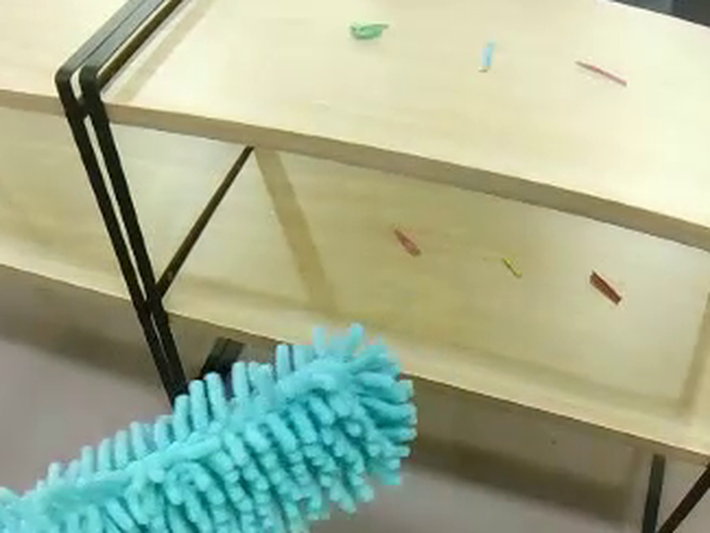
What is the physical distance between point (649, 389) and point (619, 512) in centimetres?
16.0

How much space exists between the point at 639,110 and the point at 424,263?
0.213 m

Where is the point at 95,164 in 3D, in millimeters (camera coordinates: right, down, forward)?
(-149, -61, 438)

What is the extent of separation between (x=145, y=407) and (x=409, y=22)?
0.409m

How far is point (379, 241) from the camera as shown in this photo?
580mm

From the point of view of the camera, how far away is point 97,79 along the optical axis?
399 mm

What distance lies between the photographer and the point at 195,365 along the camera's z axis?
70.2 cm

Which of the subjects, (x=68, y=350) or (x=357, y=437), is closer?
(x=357, y=437)

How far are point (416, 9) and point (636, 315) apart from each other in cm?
25.4

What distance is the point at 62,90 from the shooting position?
40.0 cm

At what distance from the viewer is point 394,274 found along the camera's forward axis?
1.830 ft

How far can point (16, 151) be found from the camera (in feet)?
2.192

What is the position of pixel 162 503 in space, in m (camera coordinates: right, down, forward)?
(-0.099, 0.123, 0.389)

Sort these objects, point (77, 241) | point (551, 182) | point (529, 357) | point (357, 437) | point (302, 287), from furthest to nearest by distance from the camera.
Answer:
point (77, 241)
point (302, 287)
point (529, 357)
point (357, 437)
point (551, 182)

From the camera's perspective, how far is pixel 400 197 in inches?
24.13

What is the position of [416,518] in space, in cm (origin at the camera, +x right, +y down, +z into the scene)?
(5.0, 19.7, 60.0)

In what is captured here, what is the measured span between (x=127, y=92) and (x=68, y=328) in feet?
1.275

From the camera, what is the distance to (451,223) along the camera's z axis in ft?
1.939

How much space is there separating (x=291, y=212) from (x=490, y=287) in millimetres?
162

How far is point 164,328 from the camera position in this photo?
557mm

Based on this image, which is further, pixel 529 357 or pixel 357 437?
pixel 529 357

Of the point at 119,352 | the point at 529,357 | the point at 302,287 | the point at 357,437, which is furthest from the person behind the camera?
the point at 119,352

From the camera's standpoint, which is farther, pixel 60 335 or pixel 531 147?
pixel 60 335
